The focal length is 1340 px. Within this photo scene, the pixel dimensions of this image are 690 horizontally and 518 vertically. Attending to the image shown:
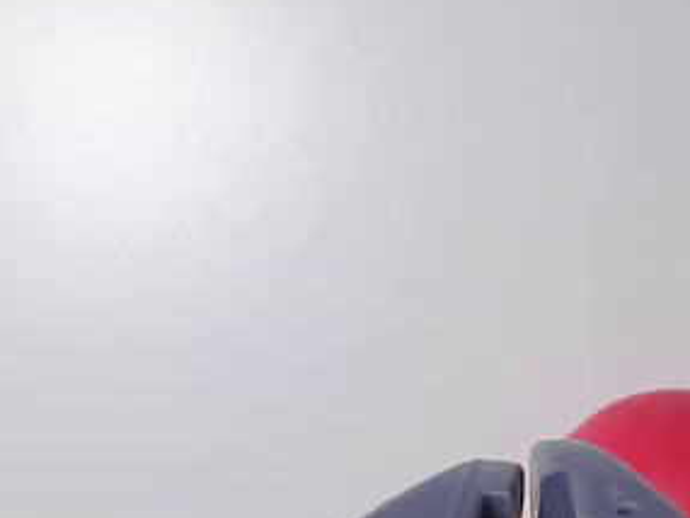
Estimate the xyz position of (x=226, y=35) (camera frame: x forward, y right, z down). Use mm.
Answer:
(311, -28, -53)

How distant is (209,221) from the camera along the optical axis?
0.307 metres

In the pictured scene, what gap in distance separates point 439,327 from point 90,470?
88mm

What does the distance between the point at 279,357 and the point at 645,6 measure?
0.392 ft

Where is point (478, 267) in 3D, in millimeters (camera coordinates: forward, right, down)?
(303, 30, 2)

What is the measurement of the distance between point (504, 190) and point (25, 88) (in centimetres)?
11.8

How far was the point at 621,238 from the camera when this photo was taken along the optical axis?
0.302 metres

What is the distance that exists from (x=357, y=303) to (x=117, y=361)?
58mm

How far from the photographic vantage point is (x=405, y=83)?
308 millimetres

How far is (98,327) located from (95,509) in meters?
0.043

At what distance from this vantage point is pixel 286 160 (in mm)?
308

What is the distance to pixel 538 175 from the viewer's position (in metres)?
0.305

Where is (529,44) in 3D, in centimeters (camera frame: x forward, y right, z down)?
(30.7, 4.3, -5.0)

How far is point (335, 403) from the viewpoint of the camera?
0.302 m

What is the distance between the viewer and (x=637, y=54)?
0.306 meters

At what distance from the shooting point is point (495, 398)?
0.986 ft

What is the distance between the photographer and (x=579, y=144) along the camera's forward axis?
1.000 ft

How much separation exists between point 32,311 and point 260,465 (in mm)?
65
